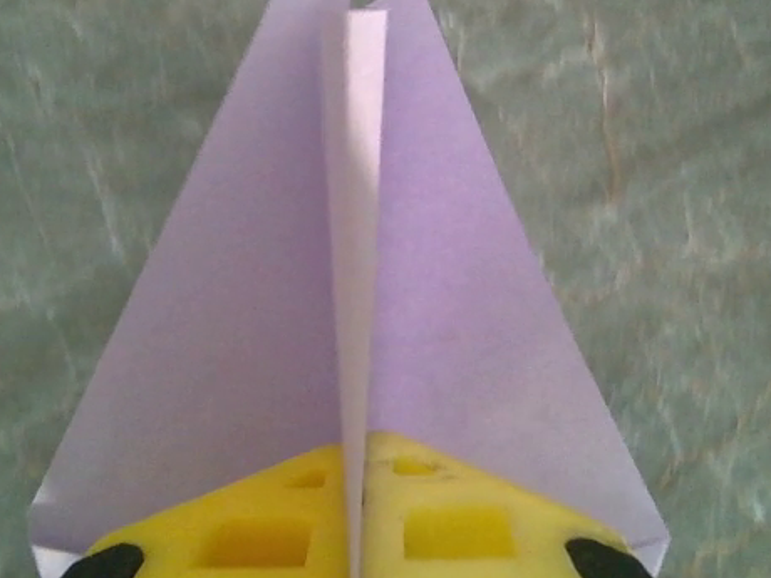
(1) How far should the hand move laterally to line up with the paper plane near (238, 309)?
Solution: I'd say 20 millimeters left.
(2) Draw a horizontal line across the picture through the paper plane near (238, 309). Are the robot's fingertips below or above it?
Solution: The robot's fingertips appear below the paper plane near (238, 309) in the picture.
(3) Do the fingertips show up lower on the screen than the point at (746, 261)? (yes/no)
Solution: Yes.
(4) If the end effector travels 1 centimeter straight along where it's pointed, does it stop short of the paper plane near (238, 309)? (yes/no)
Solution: yes
